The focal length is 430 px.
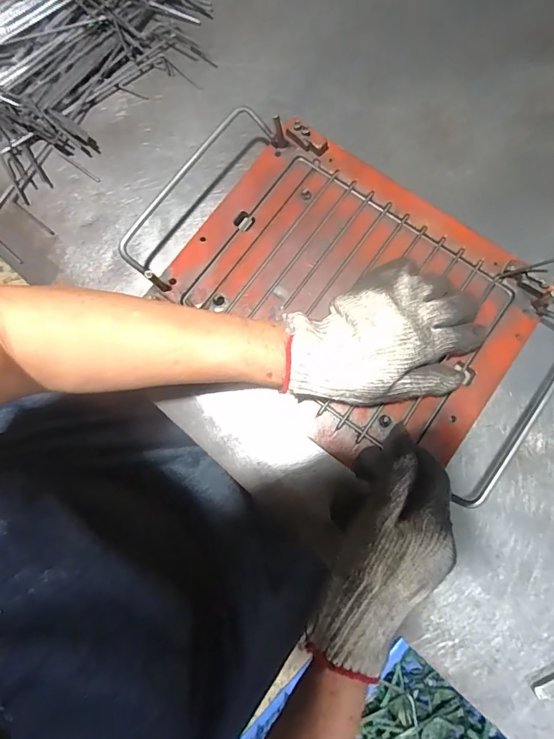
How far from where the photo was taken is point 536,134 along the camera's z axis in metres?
0.410

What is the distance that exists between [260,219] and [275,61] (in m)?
0.190

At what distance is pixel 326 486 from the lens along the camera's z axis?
1.237 feet

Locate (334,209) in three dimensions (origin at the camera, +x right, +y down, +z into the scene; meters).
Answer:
(0.056, -0.153, 0.402)

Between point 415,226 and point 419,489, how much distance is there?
241mm

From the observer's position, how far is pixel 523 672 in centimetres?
33.6

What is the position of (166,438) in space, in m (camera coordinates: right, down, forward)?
(-0.118, 0.074, 0.492)

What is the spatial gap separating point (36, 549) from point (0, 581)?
0.092 ft

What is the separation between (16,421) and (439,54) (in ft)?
1.873

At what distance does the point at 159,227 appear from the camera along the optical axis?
16.87 inches

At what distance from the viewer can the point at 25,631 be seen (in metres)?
0.228

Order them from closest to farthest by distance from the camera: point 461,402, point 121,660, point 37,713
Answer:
point 37,713, point 121,660, point 461,402

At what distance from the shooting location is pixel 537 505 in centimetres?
35.5

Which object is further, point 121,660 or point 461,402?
point 461,402

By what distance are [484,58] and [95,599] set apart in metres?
0.590

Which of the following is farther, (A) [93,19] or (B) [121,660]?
(A) [93,19]

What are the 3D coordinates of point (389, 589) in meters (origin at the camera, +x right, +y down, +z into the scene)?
(0.069, 0.132, 0.263)

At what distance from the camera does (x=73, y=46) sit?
456 mm

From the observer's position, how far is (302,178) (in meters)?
0.411

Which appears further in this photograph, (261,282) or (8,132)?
(8,132)

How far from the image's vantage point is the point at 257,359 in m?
0.314

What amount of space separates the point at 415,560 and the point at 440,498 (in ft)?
0.134

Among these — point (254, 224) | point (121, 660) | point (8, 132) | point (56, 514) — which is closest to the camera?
point (121, 660)
